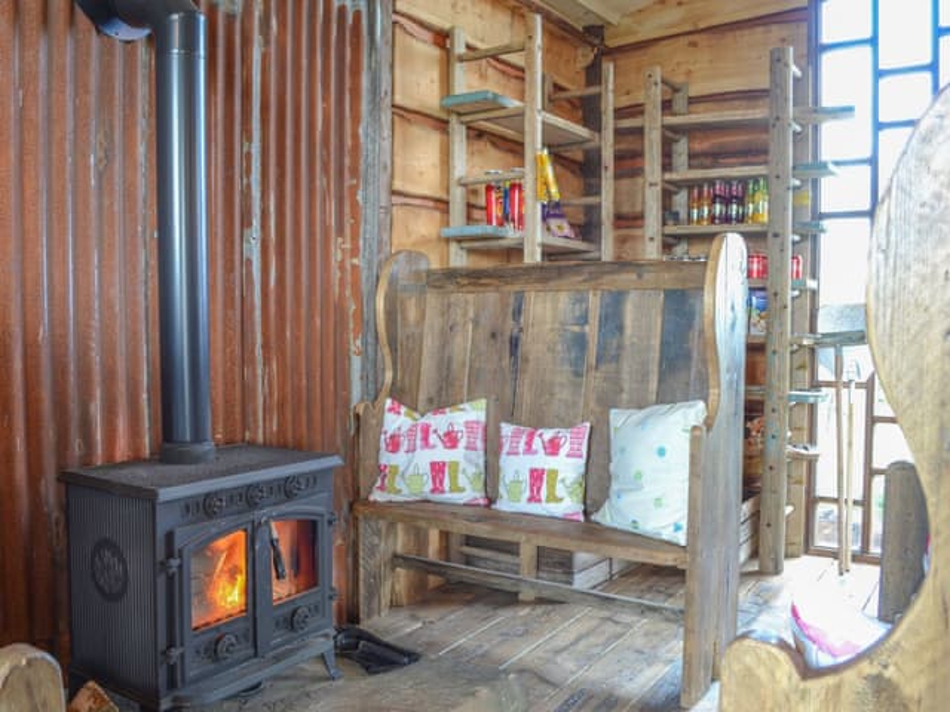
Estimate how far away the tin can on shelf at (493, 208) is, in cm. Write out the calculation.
Edge pixels: (492, 184), (494, 226)
Real size ≈ 19.8 cm
Apparent size = √((494 - 492)² + (226 - 184)²) = 42 px
Focal length ≈ 860 px
Distance from the camera = focal length × real size / apparent size = 860 × 19.8 / 42 = 405.4 cm
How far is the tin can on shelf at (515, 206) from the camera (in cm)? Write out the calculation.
Edge pixels: (516, 181), (516, 231)
Real size ≈ 23.1 cm
Apparent size = 231 - 181 = 50 px
Distance from the camera = focal length × real size / apparent size = 860 × 23.1 / 50 = 397.3 cm
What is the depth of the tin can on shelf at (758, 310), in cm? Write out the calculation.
Edge pixels: (758, 289), (758, 335)
Real size ≈ 23.3 cm
Apparent size = 335 - 289 = 46 px
Distance from the camera = focal length × real size / apparent size = 860 × 23.3 / 46 = 435.6 cm
